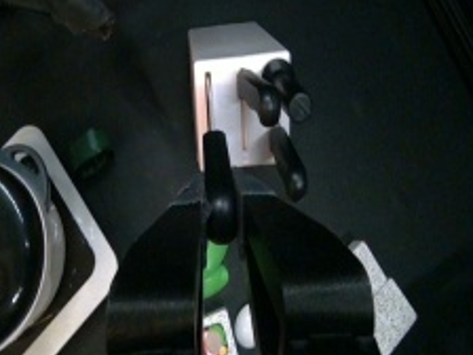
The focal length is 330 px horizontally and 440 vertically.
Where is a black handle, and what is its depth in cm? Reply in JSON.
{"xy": [218, 197], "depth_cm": 12.2}
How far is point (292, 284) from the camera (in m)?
0.072
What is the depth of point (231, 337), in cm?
31.5
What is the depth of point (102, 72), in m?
0.380
